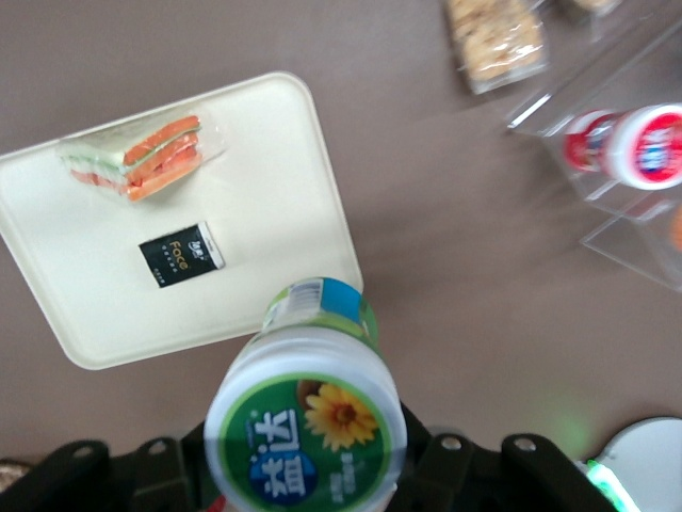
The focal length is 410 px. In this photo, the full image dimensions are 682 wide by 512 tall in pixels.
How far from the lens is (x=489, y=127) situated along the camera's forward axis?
0.424 metres

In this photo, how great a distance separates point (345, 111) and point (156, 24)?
0.671ft

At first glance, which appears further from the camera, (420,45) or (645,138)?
(420,45)

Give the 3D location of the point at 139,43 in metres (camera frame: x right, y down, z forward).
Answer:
(-0.206, -0.213, 0.406)

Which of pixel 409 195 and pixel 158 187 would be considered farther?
pixel 409 195

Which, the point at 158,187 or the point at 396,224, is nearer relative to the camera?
the point at 158,187

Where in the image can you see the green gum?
(305,421)

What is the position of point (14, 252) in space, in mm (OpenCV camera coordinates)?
(-383, -5, 470)

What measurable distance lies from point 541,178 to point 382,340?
0.258m

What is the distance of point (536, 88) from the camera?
16.22 inches

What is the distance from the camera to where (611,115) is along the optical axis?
0.992ft

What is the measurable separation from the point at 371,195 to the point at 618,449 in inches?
17.95

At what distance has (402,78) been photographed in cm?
41.2

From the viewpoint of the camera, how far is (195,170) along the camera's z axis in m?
0.441

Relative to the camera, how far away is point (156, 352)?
0.512 metres

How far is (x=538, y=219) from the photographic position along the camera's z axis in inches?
17.85

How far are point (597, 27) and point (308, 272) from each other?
1.255 ft

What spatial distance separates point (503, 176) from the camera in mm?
440
